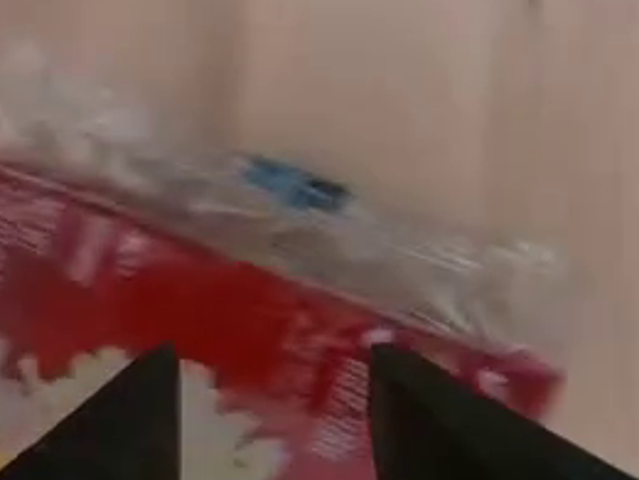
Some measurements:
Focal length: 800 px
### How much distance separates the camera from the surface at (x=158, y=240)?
12.5 centimetres

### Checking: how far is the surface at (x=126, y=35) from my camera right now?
13.3 centimetres

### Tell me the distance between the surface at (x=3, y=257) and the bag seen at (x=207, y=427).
4.4 centimetres

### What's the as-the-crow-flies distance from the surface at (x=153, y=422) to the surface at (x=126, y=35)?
7.7 centimetres

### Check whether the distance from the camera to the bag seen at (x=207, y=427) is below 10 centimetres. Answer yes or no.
no

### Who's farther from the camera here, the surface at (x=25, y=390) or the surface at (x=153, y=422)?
the surface at (x=25, y=390)

